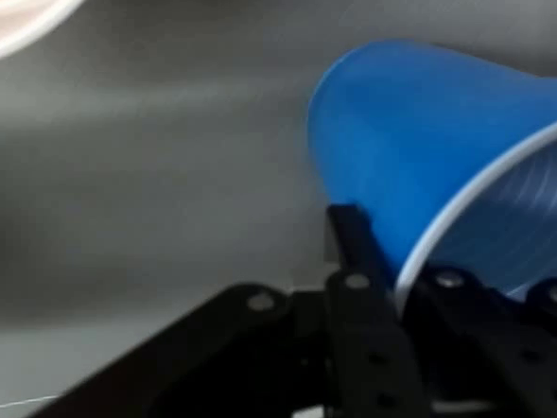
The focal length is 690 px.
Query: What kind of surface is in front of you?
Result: It's a plain, smooth grey surface with soft shadows and reflections.
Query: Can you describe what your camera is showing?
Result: A blue cup with a white rim lies on its side against my black gripper on a grey surface, with part of a pale rounded object in the top left corner.
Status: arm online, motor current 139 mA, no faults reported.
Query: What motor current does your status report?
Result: 139 mA
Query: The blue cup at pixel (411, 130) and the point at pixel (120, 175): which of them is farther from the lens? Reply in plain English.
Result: The point at pixel (120, 175) sits farther back.
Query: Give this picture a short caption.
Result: Blue cup tipped over beside a black gripper
